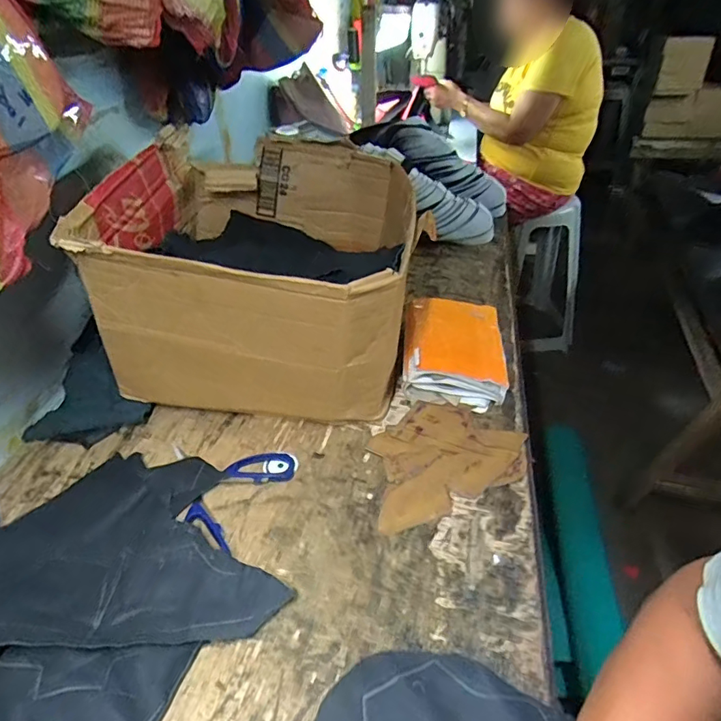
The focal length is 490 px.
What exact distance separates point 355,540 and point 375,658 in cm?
11.4

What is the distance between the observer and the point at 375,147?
102.1cm

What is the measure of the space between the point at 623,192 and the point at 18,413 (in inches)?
104.59

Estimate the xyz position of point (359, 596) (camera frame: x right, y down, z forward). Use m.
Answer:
(-0.001, 0.218, 0.455)

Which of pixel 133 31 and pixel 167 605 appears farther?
pixel 133 31

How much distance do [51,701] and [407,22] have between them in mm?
1873

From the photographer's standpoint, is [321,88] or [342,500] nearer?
[342,500]

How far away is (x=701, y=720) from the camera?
0.942 feet

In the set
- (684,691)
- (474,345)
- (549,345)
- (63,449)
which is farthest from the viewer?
(549,345)

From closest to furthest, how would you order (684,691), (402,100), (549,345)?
(684,691), (402,100), (549,345)

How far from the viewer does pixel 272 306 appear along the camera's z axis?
0.49 m

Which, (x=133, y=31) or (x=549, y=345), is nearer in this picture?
(x=133, y=31)

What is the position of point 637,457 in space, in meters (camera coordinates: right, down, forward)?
(0.764, 0.268, 1.352)

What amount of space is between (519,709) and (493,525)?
6.56 inches

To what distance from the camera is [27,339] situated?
64.5cm

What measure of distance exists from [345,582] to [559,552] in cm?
95.5

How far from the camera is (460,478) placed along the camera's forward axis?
1.821 ft

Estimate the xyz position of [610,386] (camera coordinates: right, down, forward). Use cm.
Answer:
(91.9, 9.7, 180.3)

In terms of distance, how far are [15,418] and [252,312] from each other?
1.206 ft

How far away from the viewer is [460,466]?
1.856 feet

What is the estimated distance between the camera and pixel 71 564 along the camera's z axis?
46.4 cm

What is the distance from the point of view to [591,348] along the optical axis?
1.90m

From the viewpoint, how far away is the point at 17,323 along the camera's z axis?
63.2 cm
